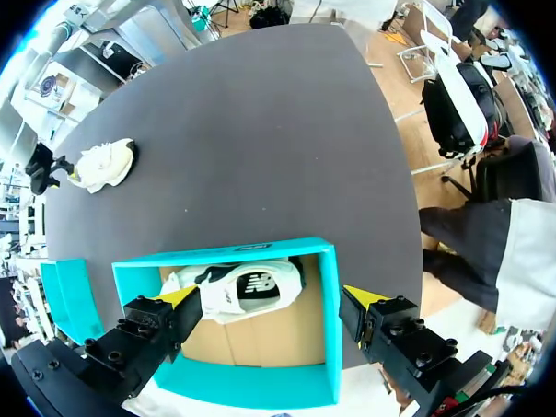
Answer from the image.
- The spot at (249, 294) is how far from the camera? In centimetres, please. Digits only.
= 31.1
- More than 45cm between the camera and the spot at (419, 179)? Answer yes or no.
= Yes
- the depth at the spot at (178, 326)? In centimetres, please. Digits only.
= 7.0
- Can you tell how far the spot at (179, 261) is from the camera? In centimetres, please. Digits only.
= 23.4
